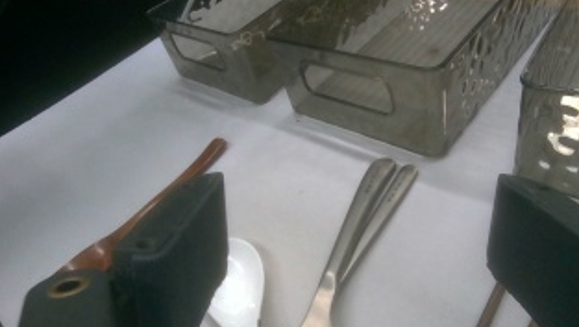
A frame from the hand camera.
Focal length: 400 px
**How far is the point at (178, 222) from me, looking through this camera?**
75 mm

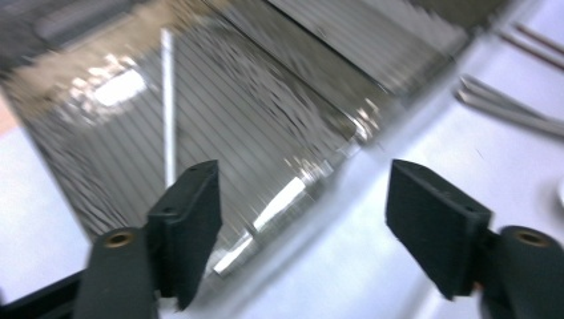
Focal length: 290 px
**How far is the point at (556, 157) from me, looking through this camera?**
250 mm

